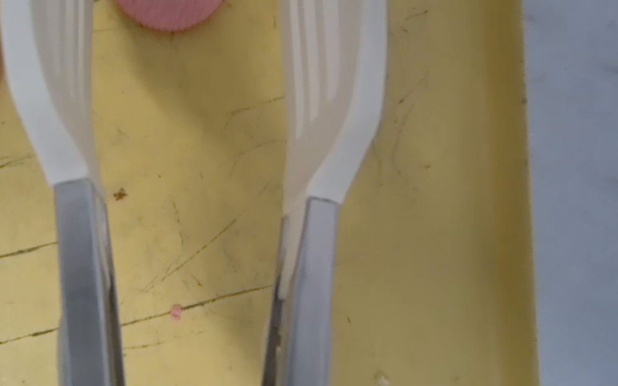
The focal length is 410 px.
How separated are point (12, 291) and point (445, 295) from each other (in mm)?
155

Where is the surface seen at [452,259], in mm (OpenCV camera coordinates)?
(49, 23, 169)

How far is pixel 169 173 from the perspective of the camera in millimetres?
133

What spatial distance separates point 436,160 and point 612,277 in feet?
0.28

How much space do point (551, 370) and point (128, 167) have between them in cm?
17.8

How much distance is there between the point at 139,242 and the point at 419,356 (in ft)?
0.36

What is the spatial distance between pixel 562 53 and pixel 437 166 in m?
0.06

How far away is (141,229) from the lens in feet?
0.43

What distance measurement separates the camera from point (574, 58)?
0.597 ft

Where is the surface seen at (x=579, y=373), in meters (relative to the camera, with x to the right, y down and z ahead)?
(0.101, 0.067, 0.194)

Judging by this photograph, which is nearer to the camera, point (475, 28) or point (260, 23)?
point (260, 23)

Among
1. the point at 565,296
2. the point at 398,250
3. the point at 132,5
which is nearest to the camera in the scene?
the point at 132,5

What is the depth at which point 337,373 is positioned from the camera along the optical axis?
15.9 centimetres

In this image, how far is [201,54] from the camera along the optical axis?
13.5 cm

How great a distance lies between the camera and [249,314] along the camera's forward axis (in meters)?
0.15

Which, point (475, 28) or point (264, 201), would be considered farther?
point (475, 28)

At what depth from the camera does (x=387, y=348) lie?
0.16 metres

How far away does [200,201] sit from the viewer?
138 mm

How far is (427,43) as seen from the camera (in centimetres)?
16.0

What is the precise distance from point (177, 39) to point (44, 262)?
83 mm

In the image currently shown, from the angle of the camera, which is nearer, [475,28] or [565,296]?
[475,28]

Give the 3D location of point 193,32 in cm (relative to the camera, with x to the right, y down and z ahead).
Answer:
(-3.8, -4.9, 13.4)

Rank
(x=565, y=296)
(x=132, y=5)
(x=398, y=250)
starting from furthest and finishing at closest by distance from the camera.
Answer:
1. (x=565, y=296)
2. (x=398, y=250)
3. (x=132, y=5)
